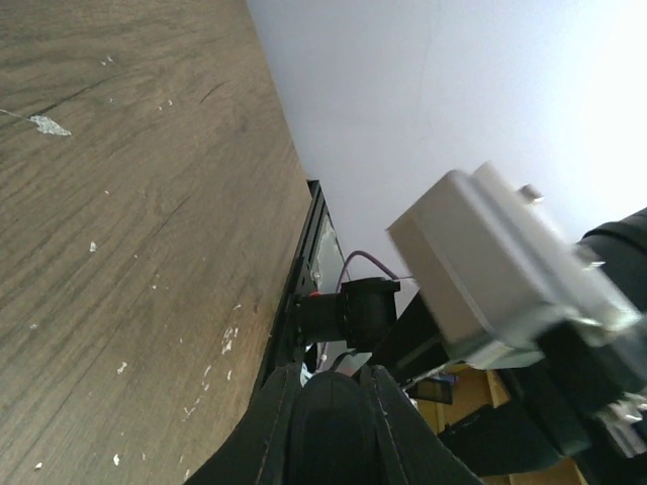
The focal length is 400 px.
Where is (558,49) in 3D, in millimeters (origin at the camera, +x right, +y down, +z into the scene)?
(339, -289, 575)

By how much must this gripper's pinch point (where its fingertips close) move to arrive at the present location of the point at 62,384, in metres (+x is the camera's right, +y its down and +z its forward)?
(-0.141, 0.039, 0.112)

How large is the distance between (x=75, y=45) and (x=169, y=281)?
168mm

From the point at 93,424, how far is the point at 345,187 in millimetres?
601

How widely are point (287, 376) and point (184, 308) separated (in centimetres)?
25.5

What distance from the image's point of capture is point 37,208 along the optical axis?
0.209m

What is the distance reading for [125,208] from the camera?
0.270 meters

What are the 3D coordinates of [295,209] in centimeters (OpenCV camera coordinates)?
(-4.9, -5.6, 61.5)

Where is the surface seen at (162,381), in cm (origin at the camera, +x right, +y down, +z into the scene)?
(-11.8, 9.6, 28.0)

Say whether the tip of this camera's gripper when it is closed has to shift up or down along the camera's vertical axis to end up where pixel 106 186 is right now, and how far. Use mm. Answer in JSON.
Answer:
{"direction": "up", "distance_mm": 74}

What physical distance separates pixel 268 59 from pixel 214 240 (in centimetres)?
37.8

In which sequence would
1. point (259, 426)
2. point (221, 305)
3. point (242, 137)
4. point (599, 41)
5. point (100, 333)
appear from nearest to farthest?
point (259, 426) < point (100, 333) < point (221, 305) < point (242, 137) < point (599, 41)

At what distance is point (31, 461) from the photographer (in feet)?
0.616

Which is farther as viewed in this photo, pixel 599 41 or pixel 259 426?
pixel 599 41

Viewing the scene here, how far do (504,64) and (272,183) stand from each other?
399mm

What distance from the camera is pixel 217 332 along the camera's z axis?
0.358 meters

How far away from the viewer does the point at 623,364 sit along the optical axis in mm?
125

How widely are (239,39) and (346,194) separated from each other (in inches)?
13.76

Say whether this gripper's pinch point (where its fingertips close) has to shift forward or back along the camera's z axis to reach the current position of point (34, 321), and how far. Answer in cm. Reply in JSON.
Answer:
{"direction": "forward", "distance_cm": 10.3}

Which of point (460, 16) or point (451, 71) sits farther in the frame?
point (451, 71)

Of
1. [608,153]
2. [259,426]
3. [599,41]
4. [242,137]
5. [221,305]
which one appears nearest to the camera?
[259,426]

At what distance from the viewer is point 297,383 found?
0.085 m

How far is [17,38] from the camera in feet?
0.694

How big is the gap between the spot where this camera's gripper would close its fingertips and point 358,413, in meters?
0.027

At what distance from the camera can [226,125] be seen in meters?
0.431

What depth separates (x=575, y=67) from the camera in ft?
1.922

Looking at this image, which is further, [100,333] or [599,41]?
[599,41]
